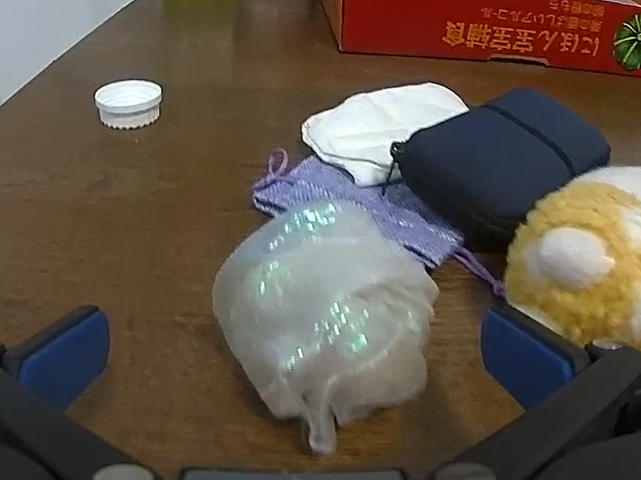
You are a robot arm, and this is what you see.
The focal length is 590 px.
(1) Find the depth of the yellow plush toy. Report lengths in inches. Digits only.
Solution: 6.3
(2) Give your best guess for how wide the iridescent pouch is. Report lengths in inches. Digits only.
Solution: 2.6
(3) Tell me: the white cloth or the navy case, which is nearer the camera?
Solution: navy case
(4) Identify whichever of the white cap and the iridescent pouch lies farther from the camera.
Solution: white cap
